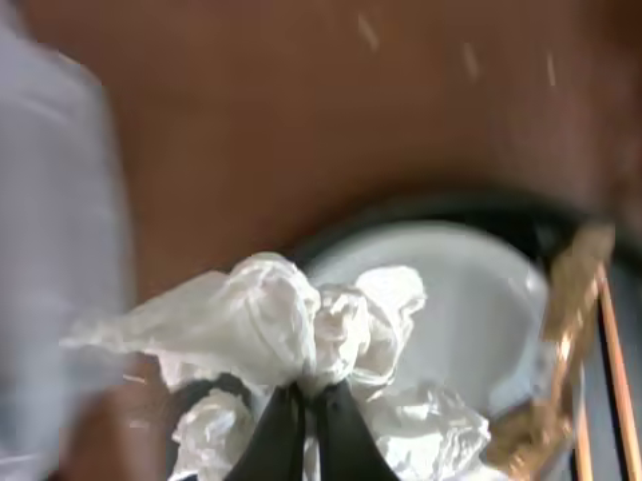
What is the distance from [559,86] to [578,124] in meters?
0.03

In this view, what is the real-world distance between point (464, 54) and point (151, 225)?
202 mm

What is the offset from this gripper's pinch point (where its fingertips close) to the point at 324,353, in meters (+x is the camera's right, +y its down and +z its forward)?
(0.003, -0.004, 0.018)

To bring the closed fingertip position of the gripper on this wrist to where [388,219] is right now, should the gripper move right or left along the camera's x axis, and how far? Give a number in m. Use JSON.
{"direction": "right", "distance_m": 0.039}

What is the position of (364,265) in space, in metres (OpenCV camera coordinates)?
(0.024, 0.014, 0.239)

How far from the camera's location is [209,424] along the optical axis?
0.12 metres

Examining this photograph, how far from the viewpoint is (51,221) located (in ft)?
0.77

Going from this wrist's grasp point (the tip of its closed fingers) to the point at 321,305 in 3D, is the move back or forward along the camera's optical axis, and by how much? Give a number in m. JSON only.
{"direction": "forward", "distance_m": 0.020}

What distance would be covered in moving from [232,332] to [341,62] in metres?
0.18

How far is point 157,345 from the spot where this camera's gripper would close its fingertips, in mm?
44

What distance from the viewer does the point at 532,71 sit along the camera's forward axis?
0.25 metres

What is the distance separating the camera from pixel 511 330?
0.25m

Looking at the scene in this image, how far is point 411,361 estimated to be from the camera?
251 mm

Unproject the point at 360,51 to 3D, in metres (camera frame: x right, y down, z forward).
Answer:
(0.022, -0.106, 0.243)

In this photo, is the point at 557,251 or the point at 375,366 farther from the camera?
the point at 557,251

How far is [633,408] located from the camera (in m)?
0.27

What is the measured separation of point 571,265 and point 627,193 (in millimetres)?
85

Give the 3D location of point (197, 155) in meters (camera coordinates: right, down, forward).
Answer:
(-0.069, -0.047, 0.241)

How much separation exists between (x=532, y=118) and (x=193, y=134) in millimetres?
195

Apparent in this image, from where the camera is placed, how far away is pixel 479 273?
0.802 feet

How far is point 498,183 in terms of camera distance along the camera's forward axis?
0.830 feet

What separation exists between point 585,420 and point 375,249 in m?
0.17

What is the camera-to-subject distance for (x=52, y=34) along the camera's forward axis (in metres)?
0.23

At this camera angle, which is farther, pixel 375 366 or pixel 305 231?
pixel 305 231
